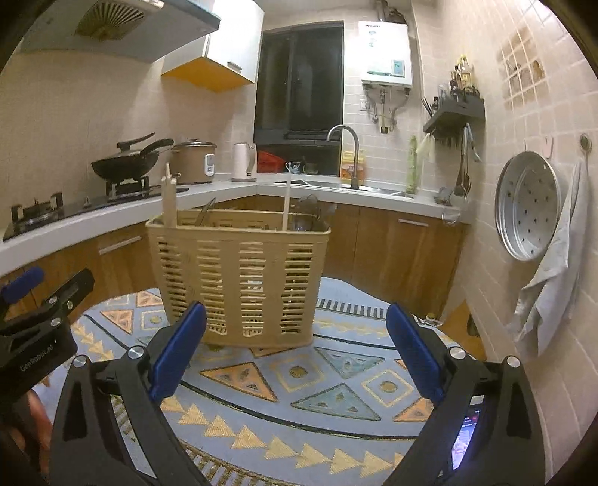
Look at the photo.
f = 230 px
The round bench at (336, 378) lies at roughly 22 centimetres from the camera.
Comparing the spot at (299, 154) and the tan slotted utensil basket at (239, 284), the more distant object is the spot at (299, 154).
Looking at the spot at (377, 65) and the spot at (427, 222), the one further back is the spot at (377, 65).
